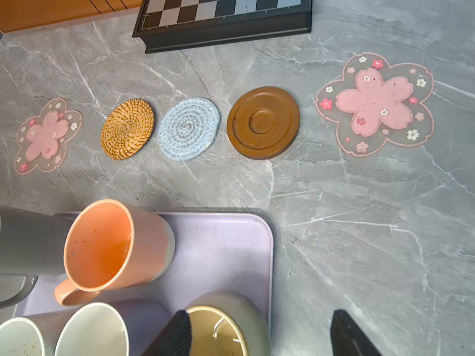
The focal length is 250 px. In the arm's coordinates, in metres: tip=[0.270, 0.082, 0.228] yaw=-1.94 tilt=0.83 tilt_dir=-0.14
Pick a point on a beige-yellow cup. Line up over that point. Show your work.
Beige-yellow cup: at (230, 351)
Spot straight below the gripper: (302, 289)
Error right in the picture ~ -0.085 m
Error up in the picture ~ -0.062 m
Picture right, in the arm's axes = (cos(yaw), sin(yaw)) = (cos(-1.94), sin(-1.94)) = (-0.361, -0.933)
Picture up, in the arm's axes = (-sin(yaw), cos(yaw)) = (0.933, -0.361)
Move = error right * picture right + error up * picture up = -0.085 * (-0.361, -0.933) + (-0.062) * (0.933, -0.361) = (-0.027, 0.102) m
Goal = tip + move = (0.270, 0.082) + (-0.027, 0.102) = (0.243, 0.184) m
Length of the move = sqrt((-0.027)**2 + 0.102**2) = 0.106 m
Already lined up (within 0.02 m)? 0.106 >= 0.02, so no
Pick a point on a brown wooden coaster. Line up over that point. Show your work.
Brown wooden coaster: at (264, 116)
Spot straight below the gripper: (302, 289)
Error right in the picture ~ -0.041 m
Error up in the picture ~ 0.224 m
Picture right, in the arm's axes = (cos(yaw), sin(yaw)) = (cos(-1.94), sin(-1.94)) = (-0.361, -0.933)
Picture up, in the arm's axes = (-sin(yaw), cos(yaw)) = (0.933, -0.361)
Move = error right * picture right + error up * picture up = -0.041 * (-0.361, -0.933) + 0.224 * (0.933, -0.361) = (0.224, -0.043) m
Goal = tip + move = (0.270, 0.082) + (0.224, -0.043) = (0.494, 0.039) m
Length of the move = sqrt(0.224**2 + (-0.043)**2) = 0.228 m
Already lined up (within 0.02 m)? 0.228 >= 0.02, so no
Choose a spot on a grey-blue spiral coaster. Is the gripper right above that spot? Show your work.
Grey-blue spiral coaster: at (191, 121)
Spot straight below the gripper: (302, 289)
Error right in the picture ~ -0.162 m
Error up in the picture ~ 0.235 m
Picture right, in the arm's axes = (cos(yaw), sin(yaw)) = (cos(-1.94), sin(-1.94)) = (-0.361, -0.933)
Picture up, in the arm's axes = (-sin(yaw), cos(yaw)) = (0.933, -0.361)
Move = error right * picture right + error up * picture up = -0.162 * (-0.361, -0.933) + 0.235 * (0.933, -0.361) = (0.278, 0.066) m
Goal = tip + move = (0.270, 0.082) + (0.278, 0.066) = (0.548, 0.148) m
Length of the move = sqrt(0.278**2 + 0.066**2) = 0.286 m
Lined up (within 0.02 m)? 0.286 >= 0.02, so no
